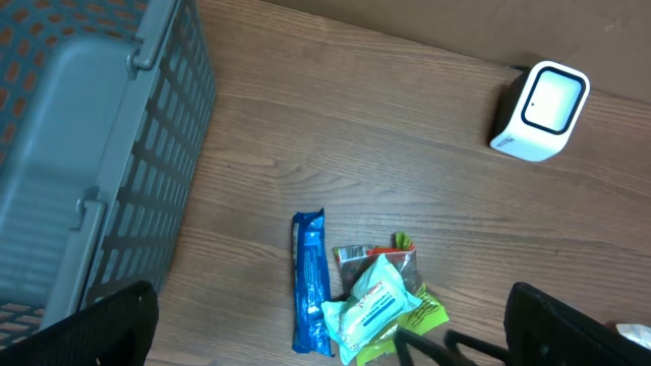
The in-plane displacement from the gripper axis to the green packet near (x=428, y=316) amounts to 14 centimetres right and 30 centimetres down.
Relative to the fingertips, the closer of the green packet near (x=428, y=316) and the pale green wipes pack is the pale green wipes pack.
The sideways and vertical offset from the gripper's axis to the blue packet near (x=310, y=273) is 2 centimetres left and 22 centimetres down.
